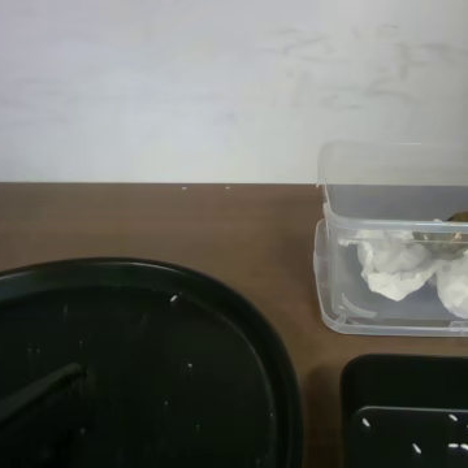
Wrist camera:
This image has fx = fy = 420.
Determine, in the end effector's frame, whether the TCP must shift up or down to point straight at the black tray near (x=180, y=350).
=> down
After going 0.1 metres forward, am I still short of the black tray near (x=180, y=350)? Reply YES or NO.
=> YES
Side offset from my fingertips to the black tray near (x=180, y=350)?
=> 0.090 metres left
